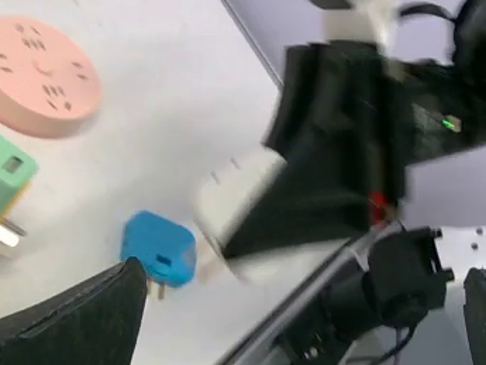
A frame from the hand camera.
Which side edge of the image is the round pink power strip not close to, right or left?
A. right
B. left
A
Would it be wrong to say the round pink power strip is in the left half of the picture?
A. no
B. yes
A
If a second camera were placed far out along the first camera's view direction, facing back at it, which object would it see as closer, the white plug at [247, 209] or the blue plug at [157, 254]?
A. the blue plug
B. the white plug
A
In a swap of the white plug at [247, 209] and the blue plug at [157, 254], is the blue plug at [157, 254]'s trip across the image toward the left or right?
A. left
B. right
B
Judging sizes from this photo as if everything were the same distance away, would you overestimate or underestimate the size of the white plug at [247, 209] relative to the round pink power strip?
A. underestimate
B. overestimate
B
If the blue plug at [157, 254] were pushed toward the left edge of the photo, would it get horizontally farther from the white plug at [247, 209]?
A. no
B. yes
B
